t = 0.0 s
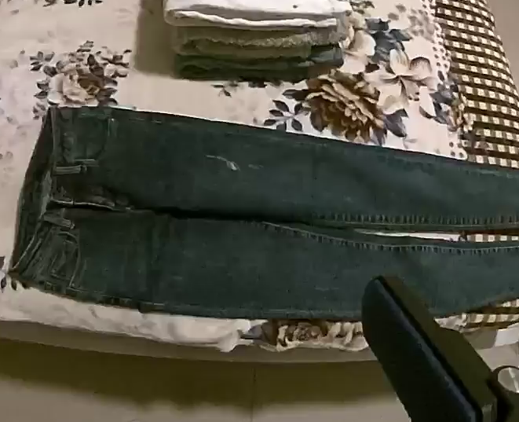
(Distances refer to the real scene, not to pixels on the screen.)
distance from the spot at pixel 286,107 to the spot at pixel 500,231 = 45.5 centimeters
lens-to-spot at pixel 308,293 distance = 73.1 centimeters
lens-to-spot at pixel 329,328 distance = 73.4 centimeters
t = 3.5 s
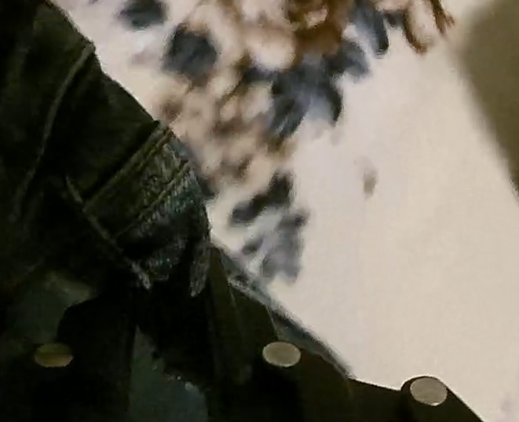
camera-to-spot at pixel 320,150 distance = 21.4 centimeters
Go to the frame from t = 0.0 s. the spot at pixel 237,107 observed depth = 80.7 centimeters
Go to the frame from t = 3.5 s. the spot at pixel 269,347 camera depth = 8.5 centimeters
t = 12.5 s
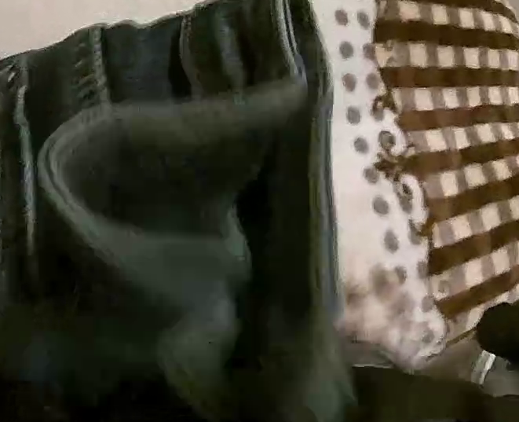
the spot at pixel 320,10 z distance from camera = 27.1 centimeters
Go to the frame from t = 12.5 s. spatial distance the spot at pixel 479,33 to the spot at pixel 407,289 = 20.9 centimeters
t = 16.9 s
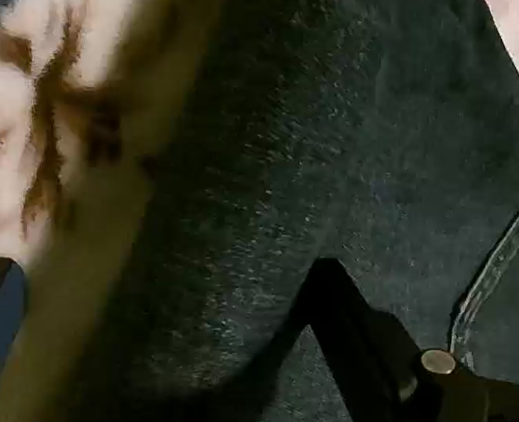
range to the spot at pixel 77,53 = 11.4 centimeters
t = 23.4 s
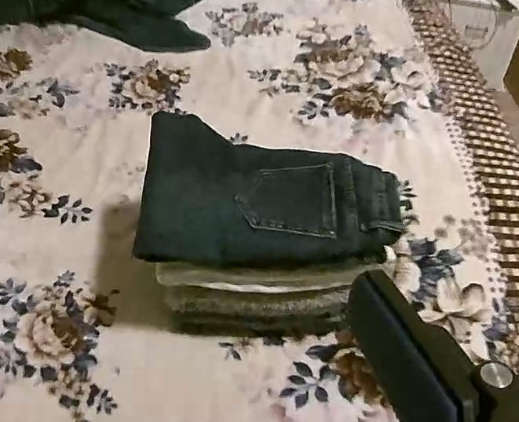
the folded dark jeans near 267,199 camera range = 60.0 centimeters
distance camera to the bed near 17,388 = 58.0 centimeters
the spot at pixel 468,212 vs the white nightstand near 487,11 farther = The white nightstand near 487,11
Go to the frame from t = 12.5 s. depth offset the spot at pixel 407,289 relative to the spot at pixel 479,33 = -8.1 centimeters
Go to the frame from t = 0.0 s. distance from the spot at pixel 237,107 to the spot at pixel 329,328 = 39.4 centimeters
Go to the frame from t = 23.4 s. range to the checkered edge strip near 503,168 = 92.8 centimeters
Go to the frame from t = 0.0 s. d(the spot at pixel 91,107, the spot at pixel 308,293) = 46.9 centimeters
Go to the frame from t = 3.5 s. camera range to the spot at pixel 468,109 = 22.8 centimeters
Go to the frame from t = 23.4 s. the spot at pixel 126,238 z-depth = 75.2 centimeters
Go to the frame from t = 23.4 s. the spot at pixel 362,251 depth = 56.6 centimeters
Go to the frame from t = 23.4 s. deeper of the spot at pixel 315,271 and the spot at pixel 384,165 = The spot at pixel 384,165
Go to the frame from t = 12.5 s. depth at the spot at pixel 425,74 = 29.5 centimeters
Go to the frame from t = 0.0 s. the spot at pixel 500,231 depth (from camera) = 80.8 centimeters
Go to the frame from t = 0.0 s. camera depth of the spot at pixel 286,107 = 81.8 centimeters
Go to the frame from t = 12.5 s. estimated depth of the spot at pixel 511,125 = 32.4 centimeters
